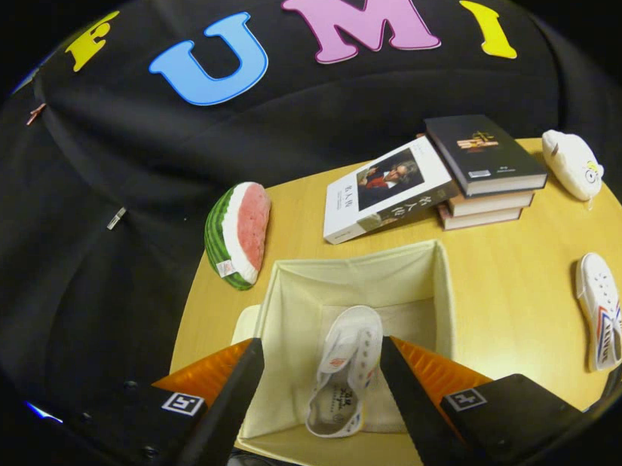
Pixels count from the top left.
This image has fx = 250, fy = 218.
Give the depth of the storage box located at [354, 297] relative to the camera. About 347mm
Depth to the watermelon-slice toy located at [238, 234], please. About 495mm
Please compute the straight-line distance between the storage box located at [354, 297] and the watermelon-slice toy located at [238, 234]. About 280mm
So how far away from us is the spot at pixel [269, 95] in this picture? About 582mm
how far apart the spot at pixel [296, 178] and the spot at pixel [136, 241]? About 705mm
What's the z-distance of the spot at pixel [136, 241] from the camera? About 832mm
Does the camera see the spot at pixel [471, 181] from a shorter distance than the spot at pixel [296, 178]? Yes
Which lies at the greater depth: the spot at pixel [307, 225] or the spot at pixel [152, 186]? The spot at pixel [152, 186]
